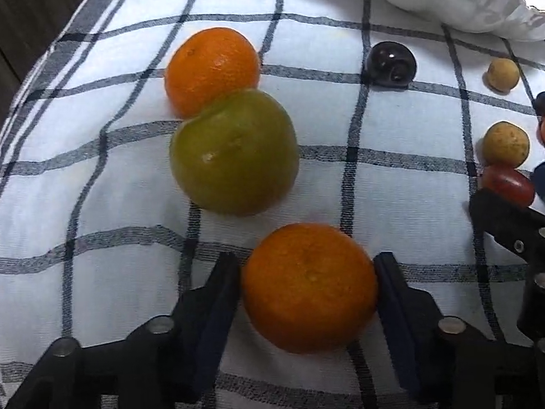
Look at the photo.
If this photo were printed and then turned round through a half circle, which side would the checked cloth at (89, 245) be on, left or right?
Answer:
right
Which direction, right or left, would you tug the checked cloth at (89, 245) to get it nearer the middle of the image?
Answer:
right
